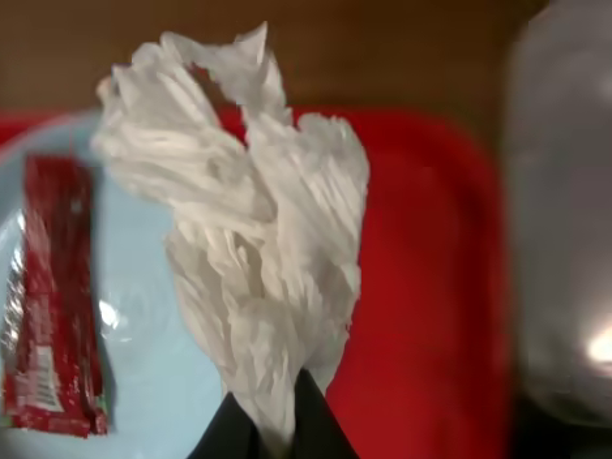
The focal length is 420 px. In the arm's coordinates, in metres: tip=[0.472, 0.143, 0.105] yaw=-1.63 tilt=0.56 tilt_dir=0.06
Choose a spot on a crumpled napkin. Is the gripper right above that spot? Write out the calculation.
Crumpled napkin: pixel (252, 222)
Where the gripper would land: (291, 337)
Error right in the image ≈ -0.006 m
Error up in the image ≈ 0.038 m
Image right, in the arm's axes = (cos(yaw), sin(yaw)) = (cos(-1.63), sin(-1.63)) = (-0.059, -0.998)
Image up, in the arm's axes = (-sin(yaw), cos(yaw)) = (0.998, -0.059)
Move = error right × image right + error up × image up = -0.006 × (-0.059, -0.998) + 0.038 × (0.998, -0.059) = (0.038, 0.004) m
Goal = tip + move = (0.472, 0.143) + (0.038, 0.004) = (0.510, 0.147) m
Length of the move = √(0.038² + 0.004²) = 0.038 m
Lined up (within 0.02 m)? 0.038 ≥ 0.02, so no
